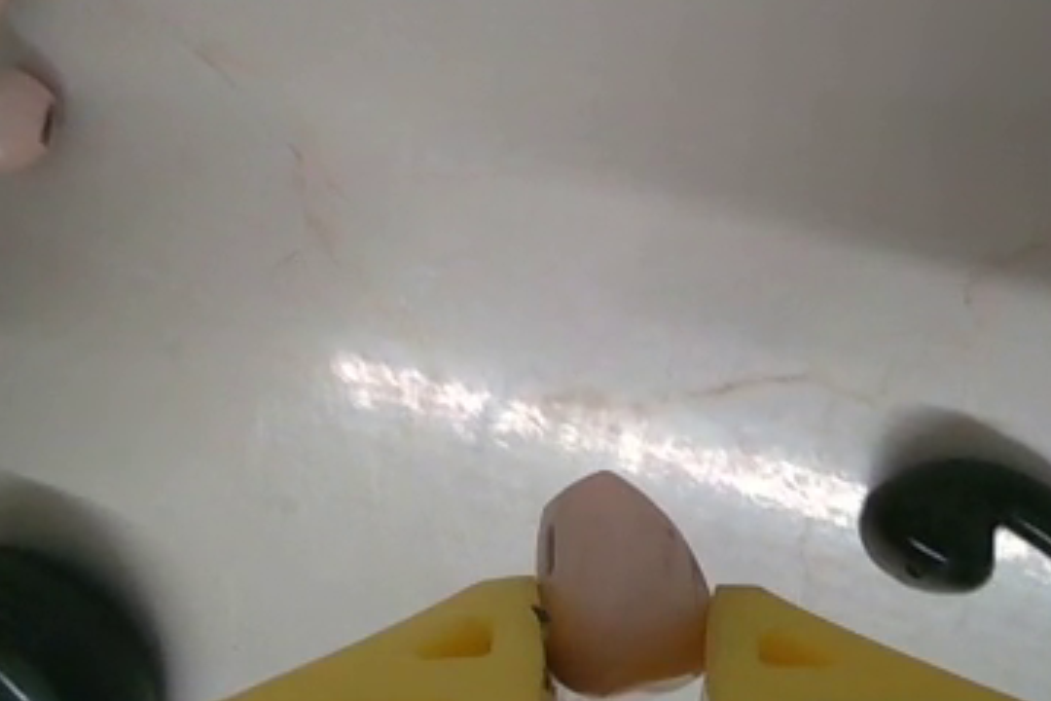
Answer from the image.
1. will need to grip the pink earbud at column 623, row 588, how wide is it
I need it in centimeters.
1.2
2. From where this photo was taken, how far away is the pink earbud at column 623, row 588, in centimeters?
8.4
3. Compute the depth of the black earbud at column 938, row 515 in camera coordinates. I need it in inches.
5.0
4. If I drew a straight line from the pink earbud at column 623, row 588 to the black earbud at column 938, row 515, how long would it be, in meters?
0.056
